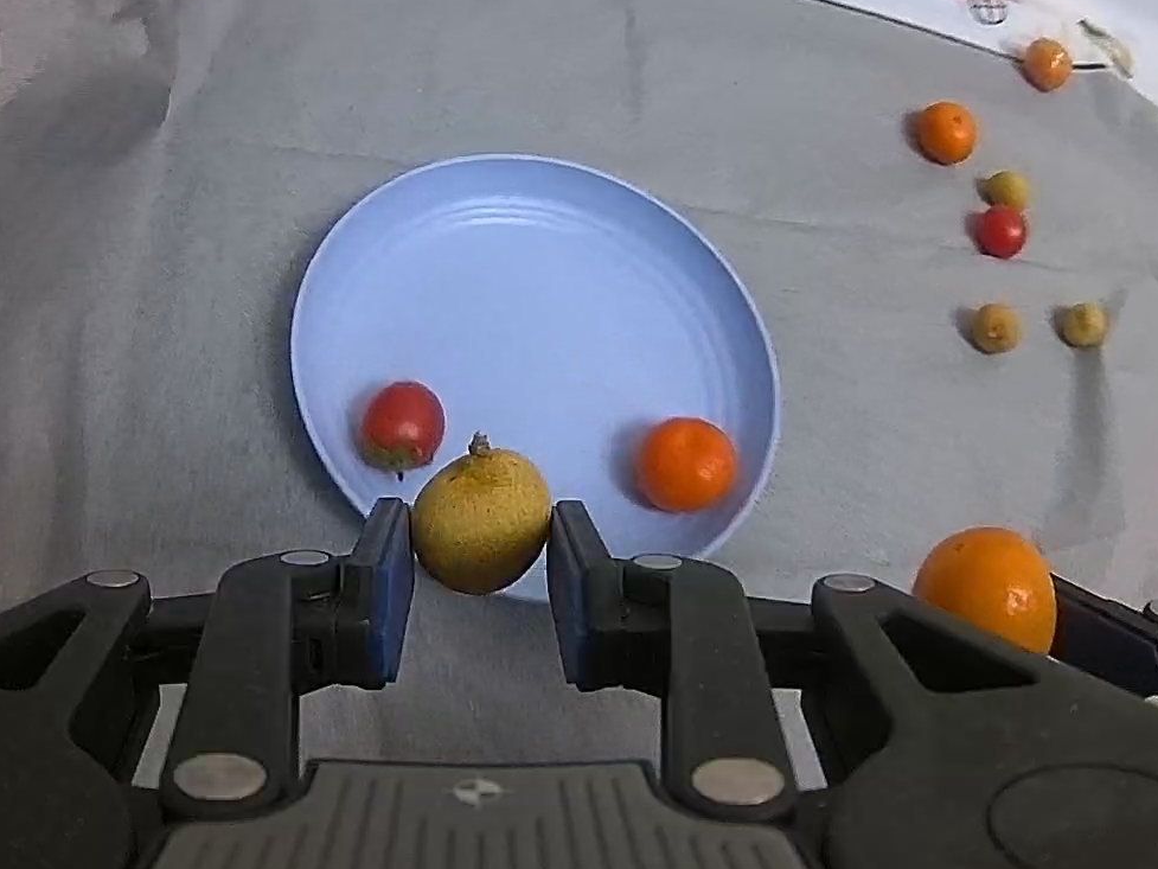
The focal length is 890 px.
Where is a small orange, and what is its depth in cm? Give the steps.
Location: (685, 461)
Endpoints: (631, 465), (737, 465)
Span in pixels = 737 − 631 = 106 px
True span ≈ 4.2 cm
Depth = focal length × true span / span in pixels = 890 × 4.2 / 106 = 35.3 cm
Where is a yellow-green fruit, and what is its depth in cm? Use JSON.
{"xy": [481, 517], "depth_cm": 13.7}
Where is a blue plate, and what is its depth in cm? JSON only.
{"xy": [535, 274], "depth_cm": 38.4}
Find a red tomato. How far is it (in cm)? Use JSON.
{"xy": [999, 232], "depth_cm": 45.4}
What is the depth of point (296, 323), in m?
0.326
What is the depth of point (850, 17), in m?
0.557
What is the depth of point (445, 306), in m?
0.366
